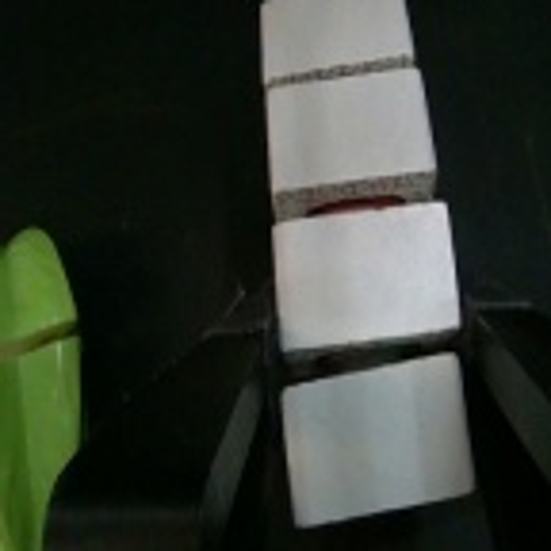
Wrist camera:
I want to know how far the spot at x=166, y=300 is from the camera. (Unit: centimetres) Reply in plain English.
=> It's roughly 19 cm from the lens.
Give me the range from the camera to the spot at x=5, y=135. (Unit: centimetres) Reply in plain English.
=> 21 cm.
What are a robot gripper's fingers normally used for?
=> Grasping and holding objects
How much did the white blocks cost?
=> Can't tell from the photo.
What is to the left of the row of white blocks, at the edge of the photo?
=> A shiny bright green object
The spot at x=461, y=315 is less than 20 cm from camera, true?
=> yep
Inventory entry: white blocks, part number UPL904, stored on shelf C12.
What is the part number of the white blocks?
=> UPL904
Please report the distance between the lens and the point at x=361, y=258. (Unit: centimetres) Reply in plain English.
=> Its depth is about 12 cm.
